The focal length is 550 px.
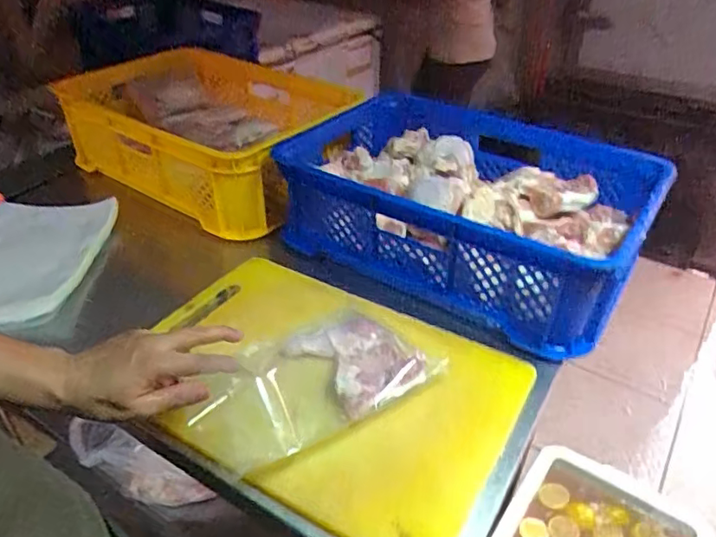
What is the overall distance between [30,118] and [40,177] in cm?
13.6

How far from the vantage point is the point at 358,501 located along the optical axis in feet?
1.751

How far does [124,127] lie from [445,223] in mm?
588

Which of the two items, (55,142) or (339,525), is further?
(55,142)

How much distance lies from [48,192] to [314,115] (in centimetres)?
66.0

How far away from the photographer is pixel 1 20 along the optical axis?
1.087m

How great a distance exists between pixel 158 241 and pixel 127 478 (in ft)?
1.510

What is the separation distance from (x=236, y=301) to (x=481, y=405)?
1.489 ft

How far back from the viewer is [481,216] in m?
0.785

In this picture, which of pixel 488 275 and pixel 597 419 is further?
pixel 597 419

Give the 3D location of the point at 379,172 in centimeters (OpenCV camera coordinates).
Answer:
(3.6, -15.9, 90.6)

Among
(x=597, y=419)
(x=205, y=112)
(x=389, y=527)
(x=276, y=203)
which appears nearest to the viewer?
(x=389, y=527)

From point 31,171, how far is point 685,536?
5.281ft

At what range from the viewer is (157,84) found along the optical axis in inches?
47.38

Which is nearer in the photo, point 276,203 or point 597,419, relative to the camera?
point 276,203

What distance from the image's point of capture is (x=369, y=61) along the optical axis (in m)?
2.341

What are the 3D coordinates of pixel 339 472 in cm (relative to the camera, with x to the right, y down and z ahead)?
(-1.9, 20.8, 55.7)

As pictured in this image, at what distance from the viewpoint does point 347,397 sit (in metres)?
0.610

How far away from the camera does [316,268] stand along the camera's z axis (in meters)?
0.919

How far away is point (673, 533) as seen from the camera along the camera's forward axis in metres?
1.103

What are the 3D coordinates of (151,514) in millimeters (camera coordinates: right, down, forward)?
(-351, 418, 927)

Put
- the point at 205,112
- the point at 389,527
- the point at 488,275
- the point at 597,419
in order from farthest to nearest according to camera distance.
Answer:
the point at 597,419
the point at 205,112
the point at 488,275
the point at 389,527

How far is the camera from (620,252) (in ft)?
2.058
